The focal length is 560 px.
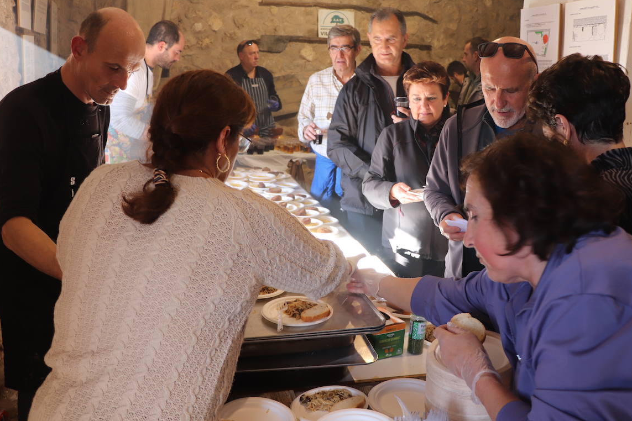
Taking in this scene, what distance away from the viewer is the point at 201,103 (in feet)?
4.06

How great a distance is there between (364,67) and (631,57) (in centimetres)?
174

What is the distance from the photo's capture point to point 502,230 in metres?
1.02

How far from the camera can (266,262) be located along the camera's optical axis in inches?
48.2

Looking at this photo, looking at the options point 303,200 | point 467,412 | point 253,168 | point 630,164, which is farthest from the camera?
point 253,168

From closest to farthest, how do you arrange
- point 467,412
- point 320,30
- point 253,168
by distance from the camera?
point 467,412 < point 253,168 < point 320,30

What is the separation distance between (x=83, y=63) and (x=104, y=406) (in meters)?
1.29

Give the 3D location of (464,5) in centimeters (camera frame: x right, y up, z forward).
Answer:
(195, 270, 738)

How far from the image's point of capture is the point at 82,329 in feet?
3.99

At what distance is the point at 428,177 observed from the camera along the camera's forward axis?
2.61 m

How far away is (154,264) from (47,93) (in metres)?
1.08

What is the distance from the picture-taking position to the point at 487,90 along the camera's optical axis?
237 cm

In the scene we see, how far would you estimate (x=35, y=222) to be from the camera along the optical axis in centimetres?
180

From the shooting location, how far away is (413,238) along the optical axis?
3035 mm

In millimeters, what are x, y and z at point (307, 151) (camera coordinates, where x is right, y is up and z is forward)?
(-96, 657, 6252)

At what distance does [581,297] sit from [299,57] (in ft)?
21.4

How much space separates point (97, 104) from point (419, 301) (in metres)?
1.39

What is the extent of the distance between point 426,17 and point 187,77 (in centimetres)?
666

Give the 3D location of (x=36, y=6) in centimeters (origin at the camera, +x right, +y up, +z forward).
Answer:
(-236, 173, 488)

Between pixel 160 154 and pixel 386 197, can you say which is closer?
pixel 160 154

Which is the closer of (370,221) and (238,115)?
(238,115)

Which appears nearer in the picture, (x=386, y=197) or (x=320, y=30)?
(x=386, y=197)

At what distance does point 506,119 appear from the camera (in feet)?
7.70
